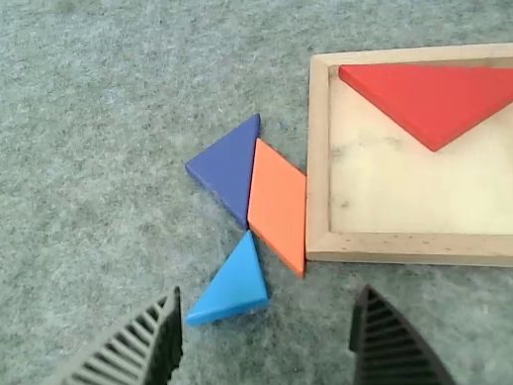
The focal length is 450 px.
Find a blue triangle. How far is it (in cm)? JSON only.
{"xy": [230, 285], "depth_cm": 18.0}
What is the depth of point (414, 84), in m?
0.221
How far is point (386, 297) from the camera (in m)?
0.176
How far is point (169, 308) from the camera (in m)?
0.114
